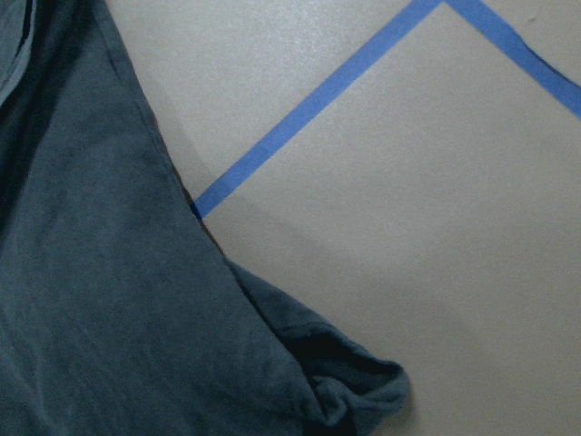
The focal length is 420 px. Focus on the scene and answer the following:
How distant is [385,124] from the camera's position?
7.20 inches

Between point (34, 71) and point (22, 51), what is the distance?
0.015 m

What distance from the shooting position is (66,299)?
0.203 m

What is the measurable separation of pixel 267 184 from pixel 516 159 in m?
0.105

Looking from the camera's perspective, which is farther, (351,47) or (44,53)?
(44,53)

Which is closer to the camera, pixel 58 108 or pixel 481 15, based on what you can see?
pixel 481 15

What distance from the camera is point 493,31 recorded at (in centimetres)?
17.5

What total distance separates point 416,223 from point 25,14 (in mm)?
237

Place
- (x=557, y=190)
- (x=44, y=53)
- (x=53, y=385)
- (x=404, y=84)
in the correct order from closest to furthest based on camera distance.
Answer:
(x=557, y=190) < (x=404, y=84) < (x=53, y=385) < (x=44, y=53)

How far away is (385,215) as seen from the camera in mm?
178

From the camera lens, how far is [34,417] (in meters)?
0.208

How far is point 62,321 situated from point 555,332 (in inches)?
8.43

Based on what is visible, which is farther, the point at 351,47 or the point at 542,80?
the point at 351,47

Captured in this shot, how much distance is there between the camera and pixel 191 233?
19.5 centimetres

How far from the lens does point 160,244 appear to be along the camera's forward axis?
19.6 cm

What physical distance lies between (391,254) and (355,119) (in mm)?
62

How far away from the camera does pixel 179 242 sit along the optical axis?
0.638 feet

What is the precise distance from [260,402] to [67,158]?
0.508ft

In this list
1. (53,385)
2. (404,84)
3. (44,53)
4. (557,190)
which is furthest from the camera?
(44,53)

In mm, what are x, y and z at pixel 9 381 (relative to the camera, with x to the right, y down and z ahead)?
(-144, 84, 213)

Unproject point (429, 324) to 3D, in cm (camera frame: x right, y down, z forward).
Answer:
(5.5, 4.3, 16.8)

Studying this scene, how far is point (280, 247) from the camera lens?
18.9cm

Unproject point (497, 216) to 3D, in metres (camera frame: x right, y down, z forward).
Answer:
(0.081, 0.000, 0.165)
